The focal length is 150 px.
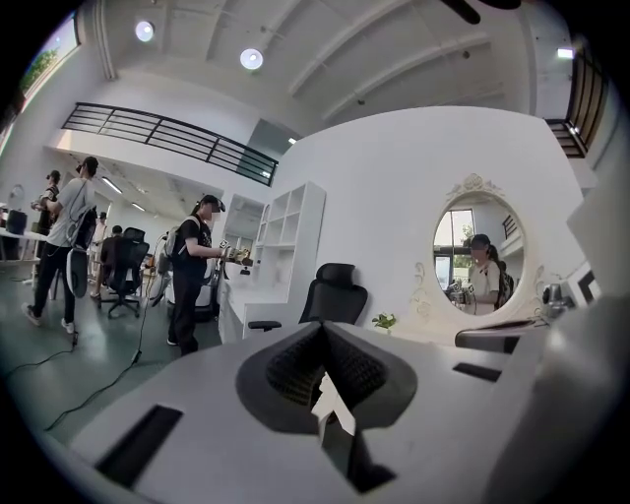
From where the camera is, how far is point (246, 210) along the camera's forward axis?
3468mm

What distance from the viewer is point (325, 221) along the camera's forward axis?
139.0cm

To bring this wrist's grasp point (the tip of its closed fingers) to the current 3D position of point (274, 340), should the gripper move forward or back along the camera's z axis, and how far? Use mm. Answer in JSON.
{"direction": "back", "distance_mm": 30}

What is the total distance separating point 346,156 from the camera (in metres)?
1.34

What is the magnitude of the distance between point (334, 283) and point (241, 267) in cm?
172.1

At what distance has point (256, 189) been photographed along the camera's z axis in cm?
300.8

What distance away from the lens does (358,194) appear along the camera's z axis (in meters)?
1.13

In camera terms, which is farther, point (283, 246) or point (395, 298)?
point (283, 246)

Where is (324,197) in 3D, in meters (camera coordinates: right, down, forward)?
(0.067, -0.552, 1.490)

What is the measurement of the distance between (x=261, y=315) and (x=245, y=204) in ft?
9.57

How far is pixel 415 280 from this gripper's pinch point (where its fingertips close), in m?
0.74

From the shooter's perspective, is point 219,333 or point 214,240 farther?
point 214,240

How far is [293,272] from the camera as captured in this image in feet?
3.96

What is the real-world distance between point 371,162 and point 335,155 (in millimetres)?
611

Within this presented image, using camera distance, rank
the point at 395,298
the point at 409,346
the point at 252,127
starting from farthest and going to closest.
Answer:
the point at 252,127
the point at 395,298
the point at 409,346

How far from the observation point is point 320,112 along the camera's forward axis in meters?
3.77

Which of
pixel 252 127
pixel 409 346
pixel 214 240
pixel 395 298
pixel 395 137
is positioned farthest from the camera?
pixel 252 127

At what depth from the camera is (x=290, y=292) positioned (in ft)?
3.87

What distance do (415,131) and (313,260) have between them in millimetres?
1341

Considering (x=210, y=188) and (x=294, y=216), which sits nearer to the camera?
(x=294, y=216)

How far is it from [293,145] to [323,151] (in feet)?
4.75

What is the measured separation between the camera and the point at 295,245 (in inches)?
48.52

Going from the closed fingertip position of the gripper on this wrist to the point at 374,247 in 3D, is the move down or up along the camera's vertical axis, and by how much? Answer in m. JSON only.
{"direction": "up", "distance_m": 0.073}

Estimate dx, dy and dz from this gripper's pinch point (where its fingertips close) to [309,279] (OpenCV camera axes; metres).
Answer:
(-0.082, 0.202, 1.203)

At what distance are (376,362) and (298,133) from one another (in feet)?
16.16

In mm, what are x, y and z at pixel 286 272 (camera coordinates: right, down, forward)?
(-344, 241, 1630)

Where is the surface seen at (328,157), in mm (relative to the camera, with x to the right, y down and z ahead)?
(124, -1115, 1599)
